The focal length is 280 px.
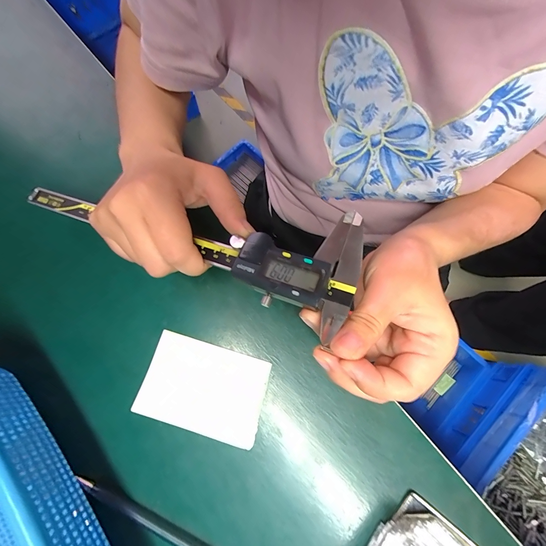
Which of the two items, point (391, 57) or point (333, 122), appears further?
point (333, 122)

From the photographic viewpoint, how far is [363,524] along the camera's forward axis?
0.680 feet

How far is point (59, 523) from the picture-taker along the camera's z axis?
19.0cm

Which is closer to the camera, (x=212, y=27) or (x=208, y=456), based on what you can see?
(x=212, y=27)

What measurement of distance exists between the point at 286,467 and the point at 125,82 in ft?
1.202

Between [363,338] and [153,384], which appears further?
[153,384]

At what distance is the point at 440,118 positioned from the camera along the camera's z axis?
0.194 m

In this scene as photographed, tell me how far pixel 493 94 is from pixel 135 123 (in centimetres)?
25.6

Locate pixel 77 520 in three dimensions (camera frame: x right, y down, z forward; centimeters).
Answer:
(-13.6, 17.2, 19.7)

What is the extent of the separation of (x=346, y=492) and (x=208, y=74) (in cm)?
35.3

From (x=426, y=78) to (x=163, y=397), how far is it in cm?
29.2

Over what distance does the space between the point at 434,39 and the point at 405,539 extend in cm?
30.7

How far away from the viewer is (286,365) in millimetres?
237

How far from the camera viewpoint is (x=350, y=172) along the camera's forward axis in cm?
24.8

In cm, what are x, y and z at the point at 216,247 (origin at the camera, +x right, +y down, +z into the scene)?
(-3.9, -1.8, 19.5)

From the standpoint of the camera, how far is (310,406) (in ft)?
0.759

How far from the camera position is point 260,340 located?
243mm

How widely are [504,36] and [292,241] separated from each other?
10.06 inches

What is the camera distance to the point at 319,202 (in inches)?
12.88

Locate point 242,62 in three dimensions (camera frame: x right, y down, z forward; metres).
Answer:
(-0.023, -0.153, 0.207)

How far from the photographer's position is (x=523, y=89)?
0.172 metres
